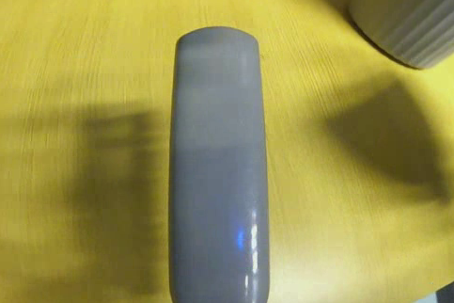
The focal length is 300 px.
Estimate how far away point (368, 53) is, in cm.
33.2
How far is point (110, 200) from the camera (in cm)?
22.1
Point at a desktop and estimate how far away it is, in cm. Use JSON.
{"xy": [16, 162], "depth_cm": 21.5}
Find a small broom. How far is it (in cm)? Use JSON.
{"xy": [218, 190], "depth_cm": 10.5}
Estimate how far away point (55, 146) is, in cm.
22.6
